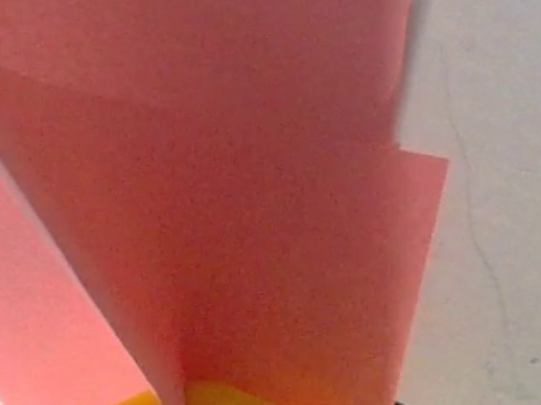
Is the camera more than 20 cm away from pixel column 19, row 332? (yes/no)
No.
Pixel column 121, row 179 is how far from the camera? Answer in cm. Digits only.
9.5
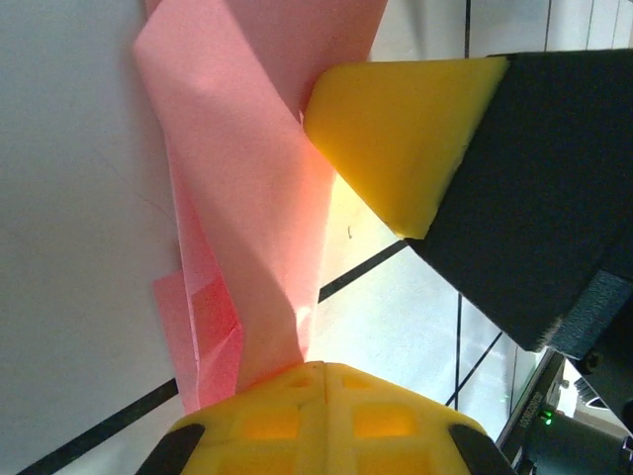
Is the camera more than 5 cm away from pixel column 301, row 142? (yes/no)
Yes.
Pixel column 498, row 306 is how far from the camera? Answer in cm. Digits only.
7.3
